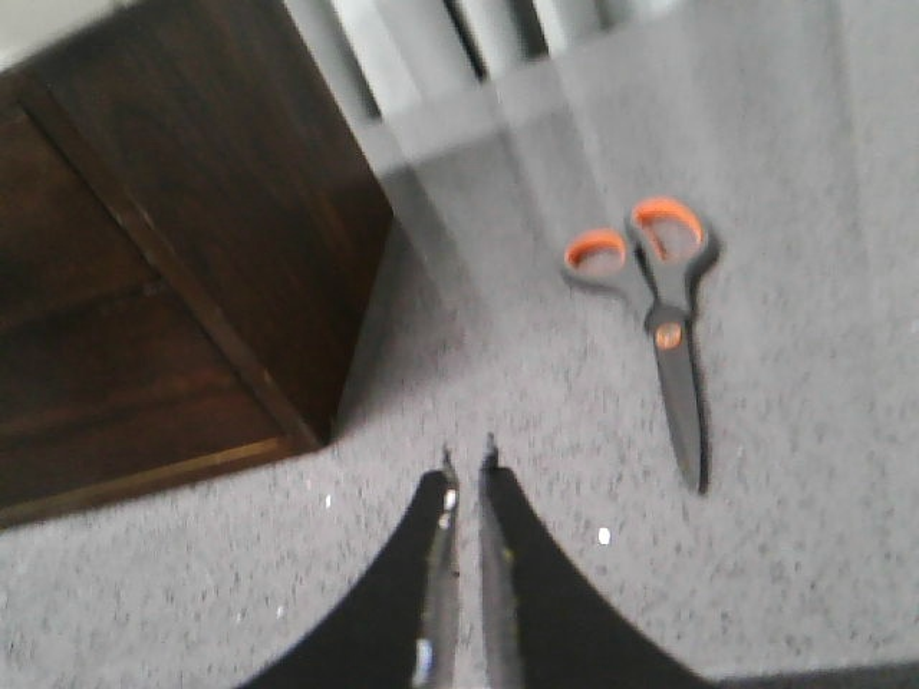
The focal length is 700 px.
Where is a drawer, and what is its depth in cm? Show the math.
Position in the image: (68, 254)
Edge pixels: (14, 107), (77, 302)
Span in the image = sqrt((77 - 14)^2 + (302 - 107)^2) = 205 px
True span ≈ 8.2 cm
Depth = focal length * true span / span in the image = 700 * 8.2 / 205 = 28.0 cm
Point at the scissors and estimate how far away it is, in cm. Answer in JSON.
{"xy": [636, 264], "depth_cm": 35.3}
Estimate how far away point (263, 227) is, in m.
0.352
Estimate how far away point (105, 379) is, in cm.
32.7
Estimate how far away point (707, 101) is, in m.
0.485
